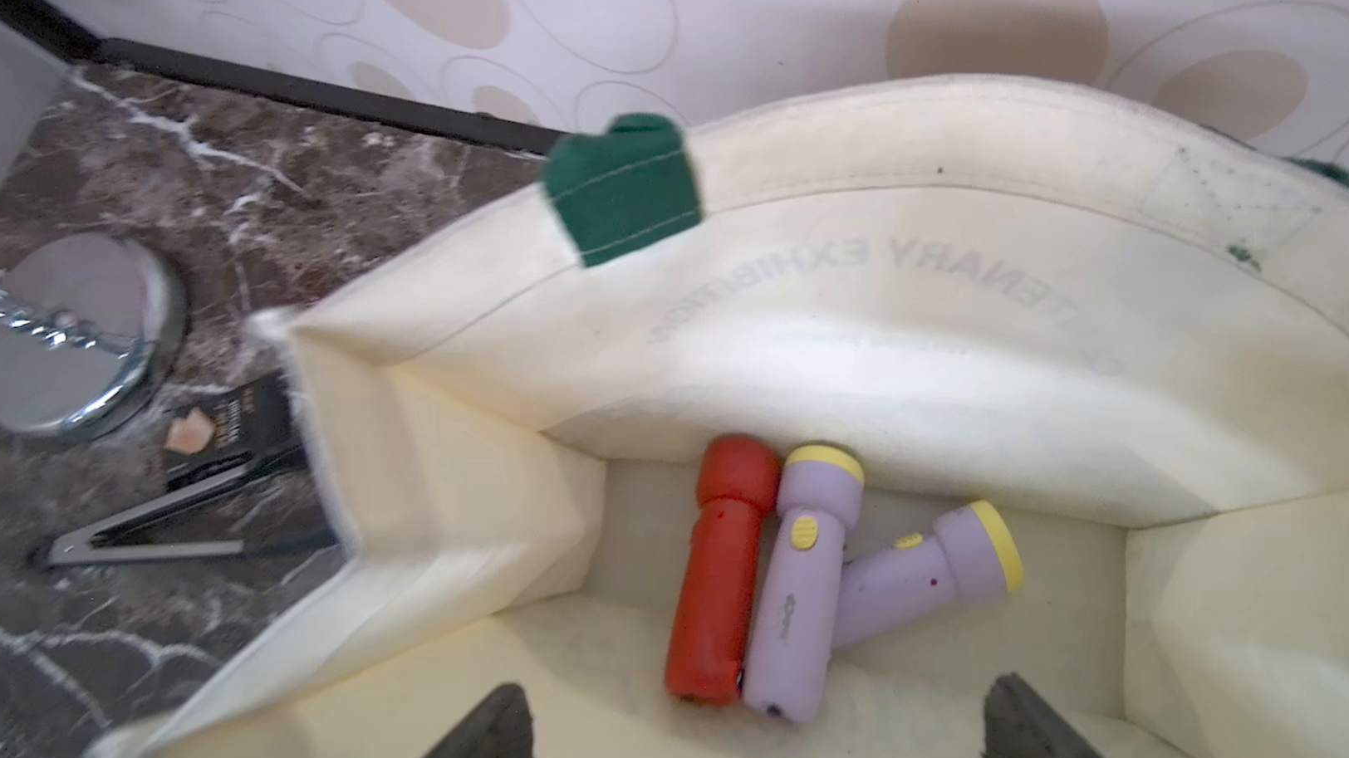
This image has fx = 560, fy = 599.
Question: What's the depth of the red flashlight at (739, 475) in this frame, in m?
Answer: About 0.295m.

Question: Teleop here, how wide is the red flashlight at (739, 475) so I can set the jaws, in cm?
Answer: About 3.4cm.

